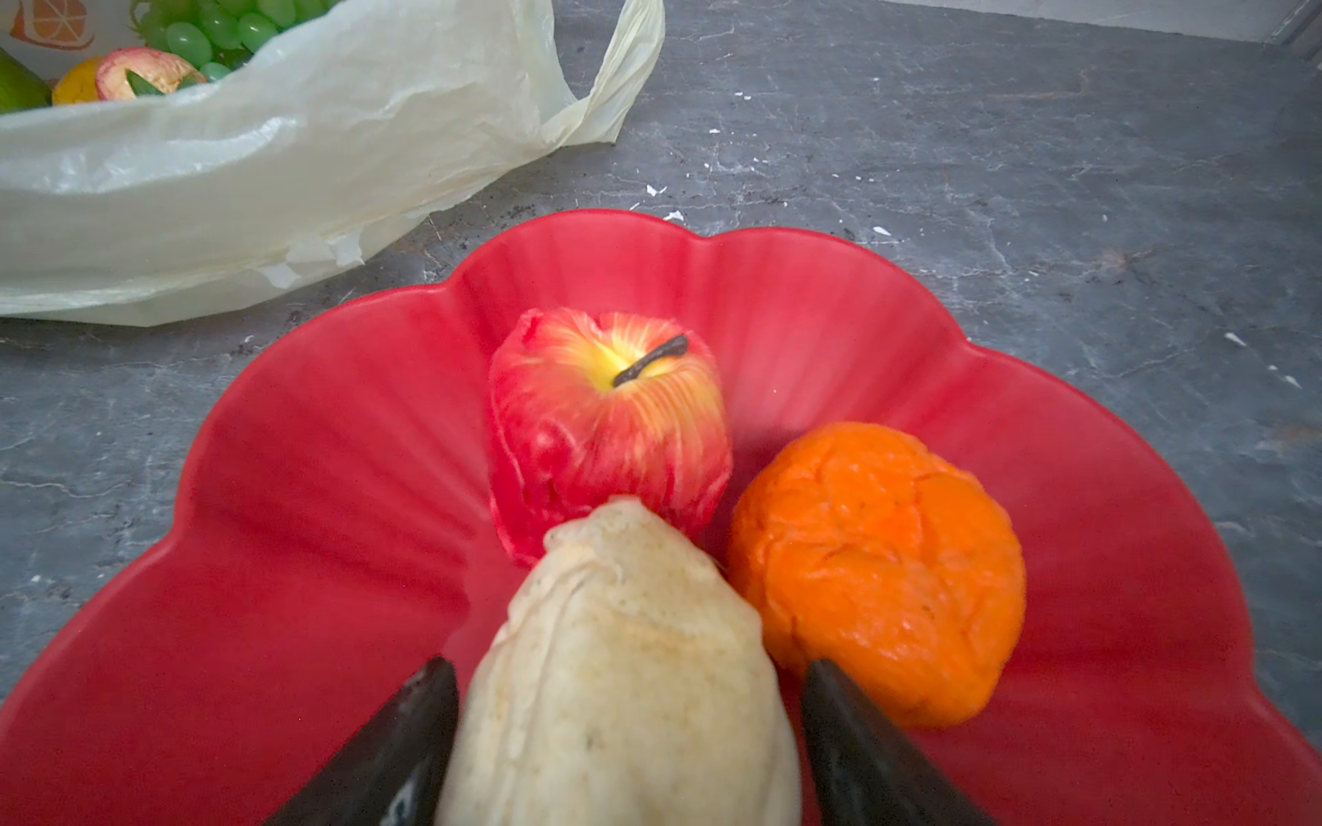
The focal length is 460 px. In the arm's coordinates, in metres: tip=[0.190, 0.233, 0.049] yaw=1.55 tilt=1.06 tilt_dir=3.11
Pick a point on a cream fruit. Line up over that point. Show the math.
Cream fruit: pixel (622, 714)
Where the gripper would land: (627, 677)
Gap right in the image: about -0.001 m
Gap up in the image: about -0.008 m
Image right, in the arm's axes = (cos(yaw), sin(yaw)) = (cos(1.55), sin(1.55)) = (0.021, 1.000)
Image up, in the arm's axes = (-sin(yaw), cos(yaw)) = (-1.000, 0.021)
Move = gap right * image right + gap up * image up = -0.001 * (0.021, 1.000) + (-0.008) * (-1.000, 0.021) = (0.008, -0.001) m
New position = tip + move = (0.190, 0.233) + (0.008, -0.001) = (0.198, 0.232) m
Distance to move = sqrt(0.008^2 + (-0.001)^2) = 0.008 m
Lined up to begin with (within 0.02 m)? 0.008 < 0.02, so yes
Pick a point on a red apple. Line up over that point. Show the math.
Red apple: pixel (608, 429)
Where the gripper would land: (627, 677)
Gap right in the image: about -0.004 m
Gap up in the image: about 0.042 m
Image right, in the arm's axes = (cos(yaw), sin(yaw)) = (cos(1.55), sin(1.55)) = (0.021, 1.000)
Image up, in the arm's axes = (-sin(yaw), cos(yaw)) = (-1.000, 0.021)
Move = gap right * image right + gap up * image up = -0.004 * (0.021, 1.000) + 0.042 * (-1.000, 0.021) = (-0.042, -0.003) m
New position = tip + move = (0.190, 0.233) + (-0.042, -0.003) = (0.148, 0.230) m
Distance to move = sqrt((-0.042)^2 + (-0.003)^2) = 0.042 m
Lined up to begin with (within 0.02 m)? 0.042 >= 0.02, so no
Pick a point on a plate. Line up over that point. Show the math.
Plate: pixel (273, 501)
Where the gripper would land: (627, 677)
Gap right in the image: about -0.091 m
Gap up in the image: about 0.039 m
Image right, in the arm's axes = (cos(yaw), sin(yaw)) = (cos(1.55), sin(1.55)) = (0.021, 1.000)
Image up, in the arm's axes = (-sin(yaw), cos(yaw)) = (-1.000, 0.021)
Move = gap right * image right + gap up * image up = -0.091 * (0.021, 1.000) + 0.039 * (-1.000, 0.021) = (-0.041, -0.090) m
New position = tip + move = (0.190, 0.233) + (-0.041, -0.090) = (0.149, 0.143) m
Distance to move = sqrt((-0.041)^2 + (-0.090)^2) = 0.099 m
Lined up to begin with (within 0.02 m)? 0.099 >= 0.02, so no
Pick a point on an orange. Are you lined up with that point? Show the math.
Orange: pixel (873, 565)
Where the gripper would land: (627, 677)
Gap right in the image: about 0.054 m
Gap up in the image: about 0.019 m
Image right, in the arm's axes = (cos(yaw), sin(yaw)) = (cos(1.55), sin(1.55)) = (0.021, 1.000)
Image up, in the arm's axes = (-sin(yaw), cos(yaw)) = (-1.000, 0.021)
Move = gap right * image right + gap up * image up = 0.054 * (0.021, 1.000) + 0.019 * (-1.000, 0.021) = (-0.018, 0.054) m
New position = tip + move = (0.190, 0.233) + (-0.018, 0.054) = (0.172, 0.287) m
Distance to move = sqrt((-0.018)^2 + 0.054^2) = 0.057 m
Lined up (within 0.02 m)? 0.057 >= 0.02, so no
